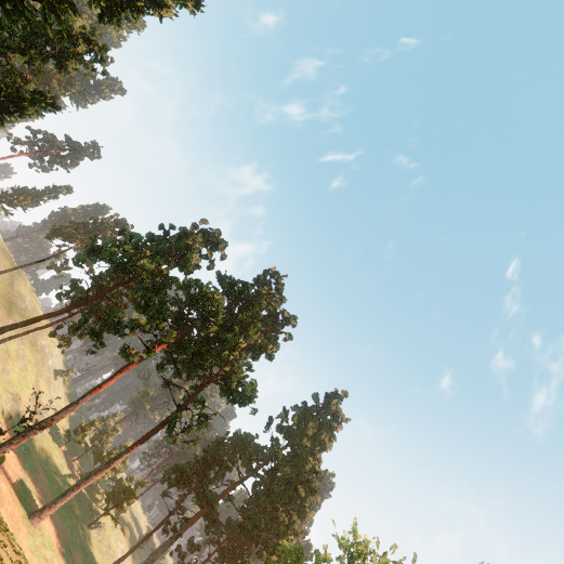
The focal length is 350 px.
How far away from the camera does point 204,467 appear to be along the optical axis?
171 feet

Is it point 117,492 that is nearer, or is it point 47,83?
point 117,492

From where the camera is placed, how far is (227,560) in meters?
46.8

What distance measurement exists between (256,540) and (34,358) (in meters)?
50.5

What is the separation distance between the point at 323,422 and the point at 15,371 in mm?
49576

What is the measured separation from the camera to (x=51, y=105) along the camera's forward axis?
33.0m

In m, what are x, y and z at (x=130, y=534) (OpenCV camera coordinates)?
(-29.52, 49.58, 71.42)

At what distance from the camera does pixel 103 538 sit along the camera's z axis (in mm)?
54941

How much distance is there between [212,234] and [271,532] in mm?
40133

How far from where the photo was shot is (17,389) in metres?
54.7

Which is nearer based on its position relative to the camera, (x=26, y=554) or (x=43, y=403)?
(x=26, y=554)

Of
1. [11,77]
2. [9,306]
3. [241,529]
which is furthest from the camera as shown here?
[9,306]

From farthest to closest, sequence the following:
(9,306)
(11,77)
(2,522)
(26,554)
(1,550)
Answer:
(9,306), (11,77), (26,554), (2,522), (1,550)

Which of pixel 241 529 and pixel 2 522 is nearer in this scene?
pixel 2 522

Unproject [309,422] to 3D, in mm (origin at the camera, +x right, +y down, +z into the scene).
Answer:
(4570, 22760, 56476)

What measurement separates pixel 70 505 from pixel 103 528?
10214 millimetres

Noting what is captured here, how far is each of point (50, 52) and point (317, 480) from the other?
6041 centimetres

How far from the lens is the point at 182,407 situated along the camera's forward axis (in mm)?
40137

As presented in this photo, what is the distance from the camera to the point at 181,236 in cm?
4255

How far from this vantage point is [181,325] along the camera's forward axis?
1715 inches

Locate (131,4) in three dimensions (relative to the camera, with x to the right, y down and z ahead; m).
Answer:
(-14.04, -26.09, 32.95)

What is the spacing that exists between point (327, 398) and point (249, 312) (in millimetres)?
26830

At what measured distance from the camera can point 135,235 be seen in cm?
4049
